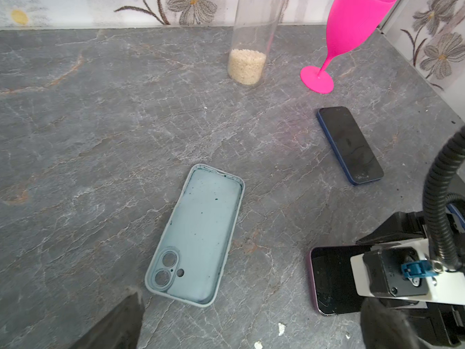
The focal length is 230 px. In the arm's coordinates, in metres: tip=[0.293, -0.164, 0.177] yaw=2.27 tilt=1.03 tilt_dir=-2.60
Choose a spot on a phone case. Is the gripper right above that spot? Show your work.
Phone case: pixel (200, 235)
Where the gripper would land: (207, 318)
Error right in the image ≈ -0.015 m
Error up in the image ≈ 0.080 m
Image right, in the arm's axes = (cos(yaw), sin(yaw)) = (cos(2.27), sin(2.27)) = (-0.644, 0.765)
Image up, in the arm's axes = (-sin(yaw), cos(yaw)) = (-0.765, -0.644)
Move = error right × image right + error up × image up = -0.015 × (-0.644, 0.765) + 0.080 × (-0.765, -0.644) = (-0.052, -0.063) m
Goal = tip + move = (0.293, -0.164) + (-0.052, -0.063) = (0.241, -0.227) m
Length of the move = √((-0.052)² + (-0.063)²) = 0.082 m
Lined up (within 0.02 m)? 0.082 ≥ 0.02, so no
